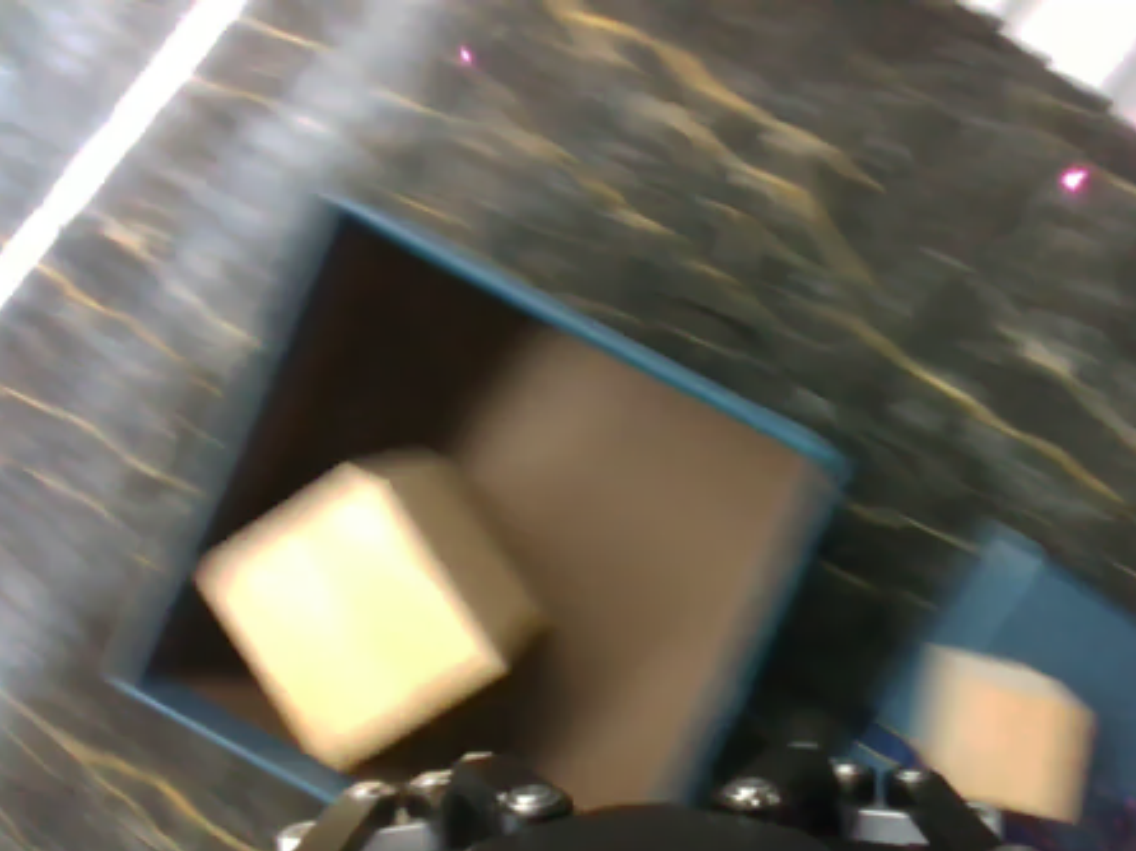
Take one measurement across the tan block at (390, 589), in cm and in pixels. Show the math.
Real size ≈ 8.1 cm
Edge pixels: (255, 674), (484, 531)
Size in pixels = √((484 − 255)² + (674 − 531)²) = 270 px
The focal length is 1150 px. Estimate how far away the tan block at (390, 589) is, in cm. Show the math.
Distance from the camera = focal length × real size ÷ size in pixels = 1150 × 8.1 ÷ 270 = 34.5 cm
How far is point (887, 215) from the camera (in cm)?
35.4
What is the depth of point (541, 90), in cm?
36.1
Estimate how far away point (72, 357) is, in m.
0.379
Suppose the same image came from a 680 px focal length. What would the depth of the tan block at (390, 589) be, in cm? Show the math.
Distance from the camera = focal length × real size ÷ size in pixels = 680 × 8.1 ÷ 270 = 20.4 cm
